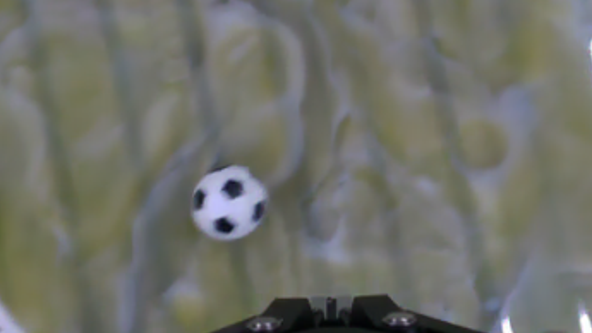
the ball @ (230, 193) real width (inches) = 1.4
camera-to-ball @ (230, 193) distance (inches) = 14.5
